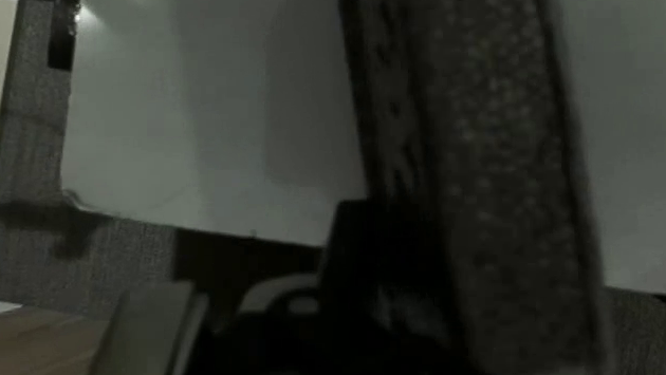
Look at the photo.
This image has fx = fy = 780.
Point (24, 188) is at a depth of 127.5 centimetres.
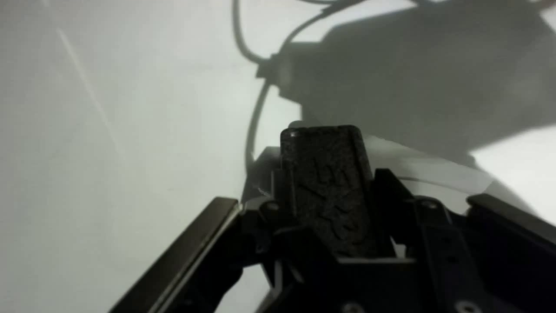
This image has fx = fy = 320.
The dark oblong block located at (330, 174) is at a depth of 15.6 centimetres.
